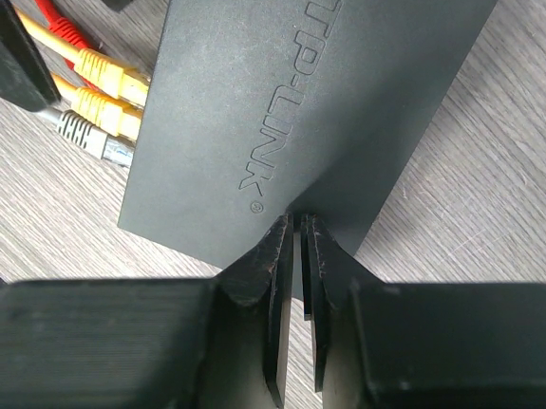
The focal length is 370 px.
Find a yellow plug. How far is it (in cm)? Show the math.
Location: (110, 114)
Edge pixels: (89, 119), (100, 92)
Size in pixels = sqrt((100 - 89)^2 + (119 - 92)^2) = 29 px
True size ≈ 1.2 cm
Distance = focal length * true size / size in pixels = 370 * 1.2 / 29 = 15.3 cm
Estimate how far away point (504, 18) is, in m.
0.139
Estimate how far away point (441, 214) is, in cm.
16.7
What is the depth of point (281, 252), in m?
0.106
